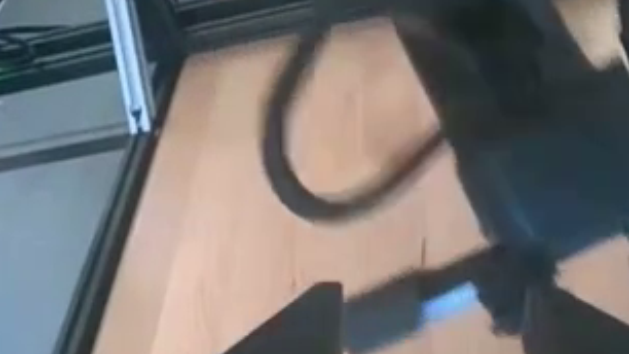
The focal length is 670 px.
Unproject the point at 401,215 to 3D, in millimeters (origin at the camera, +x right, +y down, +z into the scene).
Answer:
(62, 27, 457)

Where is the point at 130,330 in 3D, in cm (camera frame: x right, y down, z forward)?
(-12.6, 10.6, 46.5)

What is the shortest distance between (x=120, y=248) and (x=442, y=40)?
1.233 feet

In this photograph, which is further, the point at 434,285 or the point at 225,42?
the point at 225,42

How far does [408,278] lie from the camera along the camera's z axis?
220 millimetres

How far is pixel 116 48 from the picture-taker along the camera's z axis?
629mm

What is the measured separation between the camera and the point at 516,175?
20.4cm

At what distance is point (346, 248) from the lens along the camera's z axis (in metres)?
0.453

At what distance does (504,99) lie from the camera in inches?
8.11

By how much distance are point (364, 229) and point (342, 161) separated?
7.4 centimetres

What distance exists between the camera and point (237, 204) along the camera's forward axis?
0.517m

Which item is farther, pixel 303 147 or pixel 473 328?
pixel 303 147

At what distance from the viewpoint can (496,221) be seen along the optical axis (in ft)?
0.691

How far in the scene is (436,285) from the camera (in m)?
0.220

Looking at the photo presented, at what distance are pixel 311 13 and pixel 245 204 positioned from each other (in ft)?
0.739

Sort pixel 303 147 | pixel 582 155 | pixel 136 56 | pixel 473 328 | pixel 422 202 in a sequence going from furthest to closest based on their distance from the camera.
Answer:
pixel 136 56
pixel 303 147
pixel 422 202
pixel 473 328
pixel 582 155

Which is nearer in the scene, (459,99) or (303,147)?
(459,99)

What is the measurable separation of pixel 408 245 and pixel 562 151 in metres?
0.244

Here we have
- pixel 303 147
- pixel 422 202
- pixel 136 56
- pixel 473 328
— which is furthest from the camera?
pixel 136 56

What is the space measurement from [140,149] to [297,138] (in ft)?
0.482

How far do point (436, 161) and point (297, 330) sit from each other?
16.19 inches

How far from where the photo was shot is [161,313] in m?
0.466

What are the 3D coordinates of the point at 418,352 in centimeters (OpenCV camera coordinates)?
(6.1, 10.3, 37.9)
